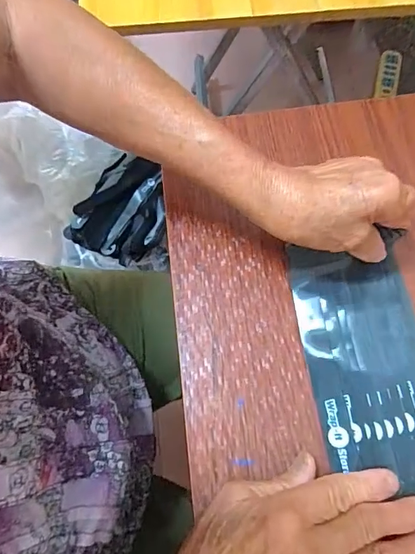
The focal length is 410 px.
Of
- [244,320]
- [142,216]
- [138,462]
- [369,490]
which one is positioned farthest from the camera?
[142,216]

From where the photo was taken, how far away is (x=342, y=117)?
1.306 ft

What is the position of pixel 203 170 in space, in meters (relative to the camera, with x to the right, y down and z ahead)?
(-0.002, -0.068, 0.254)

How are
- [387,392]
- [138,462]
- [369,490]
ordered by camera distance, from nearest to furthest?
[369,490] < [387,392] < [138,462]

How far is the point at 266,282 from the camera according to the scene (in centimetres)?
33.0

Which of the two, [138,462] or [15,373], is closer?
[15,373]

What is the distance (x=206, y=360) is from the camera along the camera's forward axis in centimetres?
32.7

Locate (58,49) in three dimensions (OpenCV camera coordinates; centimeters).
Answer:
(-8.6, -13.3, 23.6)

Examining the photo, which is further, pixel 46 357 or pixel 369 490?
pixel 46 357

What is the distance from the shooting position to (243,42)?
97.0 centimetres

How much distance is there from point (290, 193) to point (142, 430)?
0.25 m

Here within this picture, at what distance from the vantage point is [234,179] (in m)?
0.25

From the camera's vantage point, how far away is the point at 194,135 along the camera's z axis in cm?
25.0

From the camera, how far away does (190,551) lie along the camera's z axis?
22.9cm

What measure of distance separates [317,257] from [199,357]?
0.12 m

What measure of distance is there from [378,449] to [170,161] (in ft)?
0.77

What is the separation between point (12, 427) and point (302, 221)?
209 mm

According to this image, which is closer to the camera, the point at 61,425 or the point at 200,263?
the point at 61,425

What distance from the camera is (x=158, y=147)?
258 millimetres

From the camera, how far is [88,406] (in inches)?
12.10

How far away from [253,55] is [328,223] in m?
0.92

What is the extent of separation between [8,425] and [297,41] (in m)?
0.82

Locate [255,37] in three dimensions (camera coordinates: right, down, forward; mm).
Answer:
(117, -575, 948)
